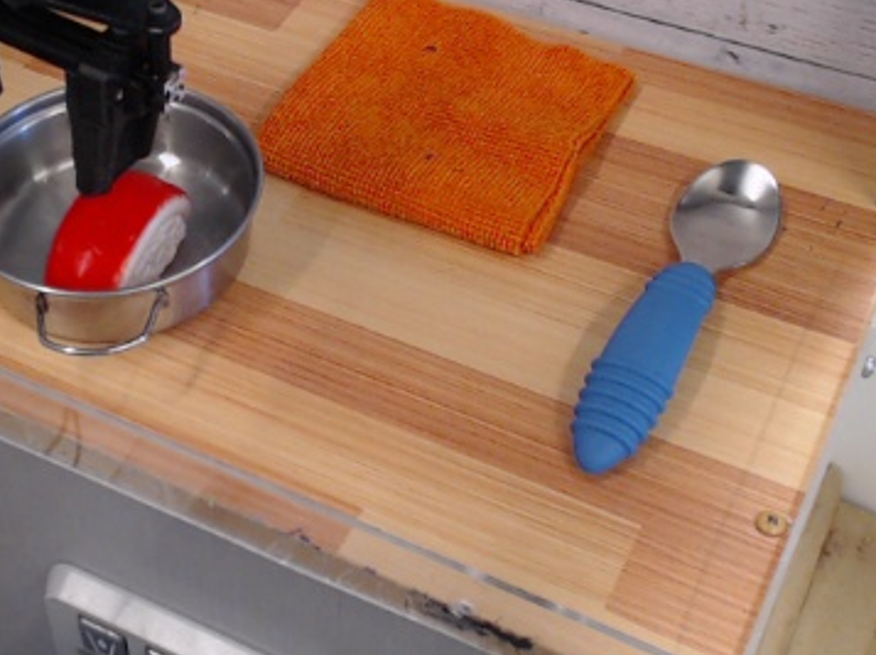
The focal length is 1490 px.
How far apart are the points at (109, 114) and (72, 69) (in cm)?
1.5
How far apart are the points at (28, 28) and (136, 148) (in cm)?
5.0
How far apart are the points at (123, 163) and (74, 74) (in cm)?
4.5
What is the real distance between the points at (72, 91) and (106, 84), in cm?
1.3
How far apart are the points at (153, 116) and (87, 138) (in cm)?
2.5
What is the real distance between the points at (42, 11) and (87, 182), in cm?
4.9
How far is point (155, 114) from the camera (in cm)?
42.5
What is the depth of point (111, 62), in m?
0.392
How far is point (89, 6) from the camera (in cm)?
38.5
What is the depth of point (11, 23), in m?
0.411
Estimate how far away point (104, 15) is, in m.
0.383
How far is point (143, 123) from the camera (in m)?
0.430
